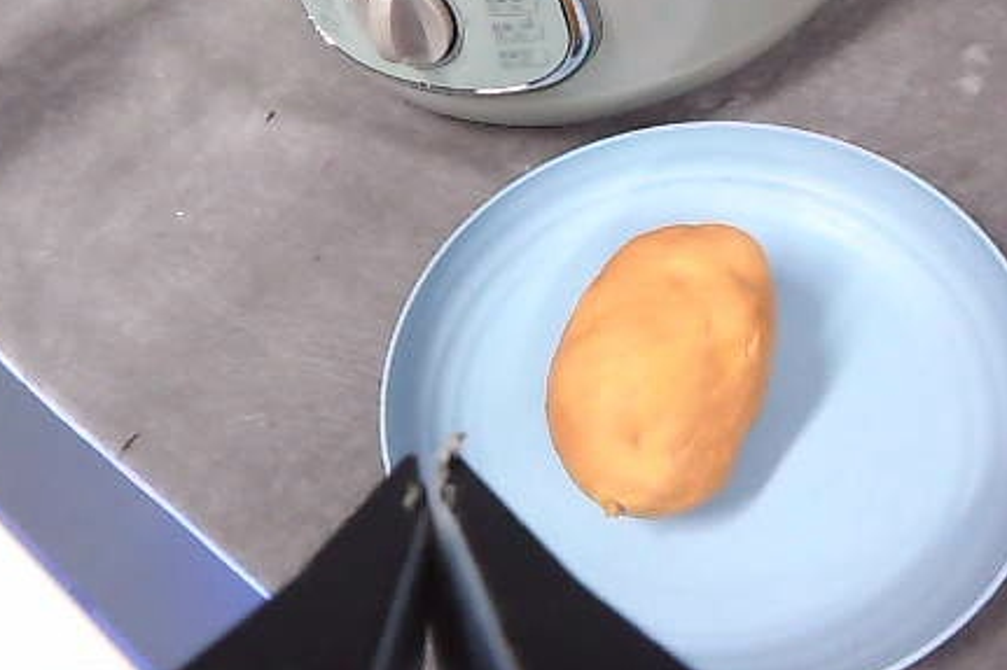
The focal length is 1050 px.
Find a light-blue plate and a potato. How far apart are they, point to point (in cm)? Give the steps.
Light-blue plate: pixel (872, 517), depth ~ 31.0 cm
Potato: pixel (660, 370), depth ~ 29.4 cm
Offset across the image ~ 7.9 cm
Depth offset = 31.0 - 29.4 = 1.6 cm
Distance = sqrt(offset across the image**2 + depth offset**2) = sqrt(7.9**2 + 1.6**2) = 8.1 cm
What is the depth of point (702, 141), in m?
0.378
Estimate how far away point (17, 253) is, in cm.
47.6
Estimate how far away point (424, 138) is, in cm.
44.5
